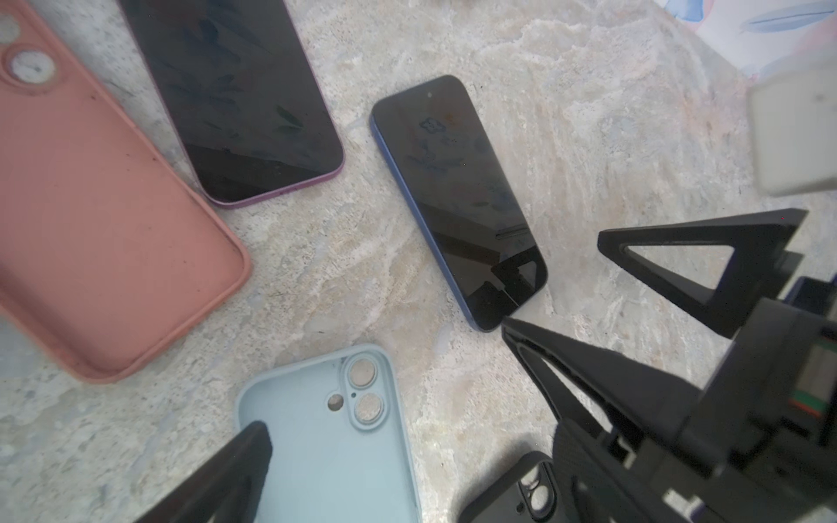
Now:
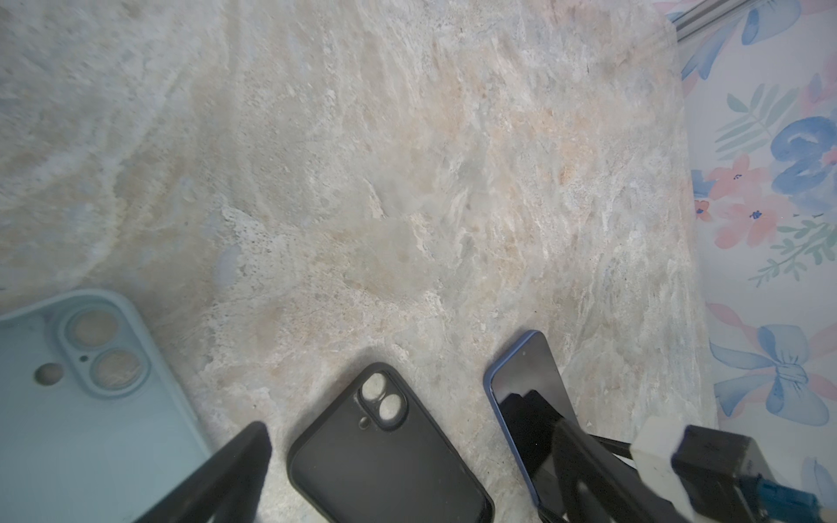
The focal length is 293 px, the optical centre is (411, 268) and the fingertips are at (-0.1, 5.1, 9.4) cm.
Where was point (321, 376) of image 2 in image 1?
[491, 450]
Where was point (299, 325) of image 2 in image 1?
[482, 399]
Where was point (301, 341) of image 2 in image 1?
[481, 414]
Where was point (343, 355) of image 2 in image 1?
[509, 435]
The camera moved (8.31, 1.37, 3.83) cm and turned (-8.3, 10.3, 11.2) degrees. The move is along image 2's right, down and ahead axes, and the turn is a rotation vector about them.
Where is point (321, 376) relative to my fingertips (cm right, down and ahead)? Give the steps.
In image 1: (491, 450)
Lens distortion: small
Without the rotation = (491, 450) rotated by (8.3, -10.3, -11.2) degrees = (459, 379)
Disparity in x = 459 - 321 = 138 px
Pixels from centre = 459 - 411 = 48 px
Depth = (focal length * move right - pixels from centre * move ahead) / disparity = (293 * 8.31 - 48 * 3.83) / 138 = (2434.83 - 183.84) / 138 = 2250.99 / 138 = 16.3 cm
Right of the camera: about -5.0 cm
Down from the camera: about 5.6 cm
Offset = (right, down, depth) - fingertips = (-5.0, 5.6, 16.3) - (-0.1, 5.1, 9.4) = (-4.9, 0.5, 6.9) cm
Between the fingers? no
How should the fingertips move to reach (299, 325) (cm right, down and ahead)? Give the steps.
In image 1: (482, 399)
Lens distortion: small
Without the rotation = (482, 399) rotated by (8.3, -10.3, -11.2) degrees = (444, 338)
Disparity in x = 444 - 299 = 145 px
Pixels from centre = 444 - 411 = 33 px
Depth = (focal length * move right - pixels from centre * move ahead) / disparity = (293 * 8.31 - 33 * 3.83) / 145 = (2434.83 - 126.39) / 145 = 2308.44 / 145 = 15.9 cm
Right of the camera: about -6.1 cm
Down from the camera: about 2.9 cm
Offset = (right, down, depth) - fingertips = (-6.1, 2.9, 15.9) - (-0.1, 5.1, 9.4) = (-6.0, -2.2, 6.5) cm
Between the fingers? no
